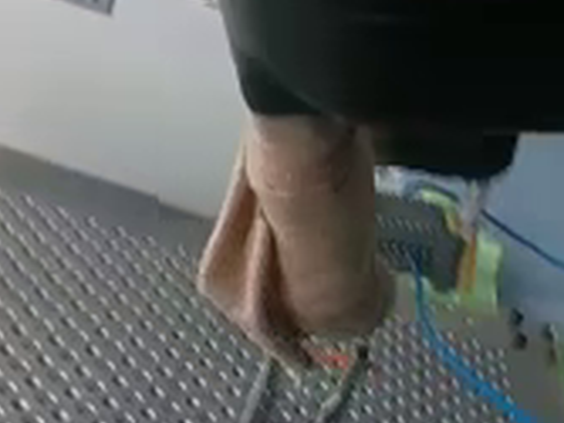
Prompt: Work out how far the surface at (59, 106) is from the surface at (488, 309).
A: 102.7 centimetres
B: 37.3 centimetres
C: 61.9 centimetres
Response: C

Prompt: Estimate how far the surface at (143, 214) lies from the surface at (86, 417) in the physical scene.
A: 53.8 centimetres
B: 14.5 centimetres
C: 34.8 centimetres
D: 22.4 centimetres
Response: D

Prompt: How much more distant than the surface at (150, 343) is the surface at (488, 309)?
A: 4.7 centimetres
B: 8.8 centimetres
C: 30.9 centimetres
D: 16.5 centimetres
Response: D

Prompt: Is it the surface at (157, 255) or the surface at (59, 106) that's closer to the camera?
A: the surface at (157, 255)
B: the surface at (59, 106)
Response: A

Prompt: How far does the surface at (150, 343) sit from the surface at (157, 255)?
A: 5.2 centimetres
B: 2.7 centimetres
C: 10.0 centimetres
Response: C

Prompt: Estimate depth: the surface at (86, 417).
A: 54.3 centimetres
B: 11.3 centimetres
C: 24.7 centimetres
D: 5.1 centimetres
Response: A

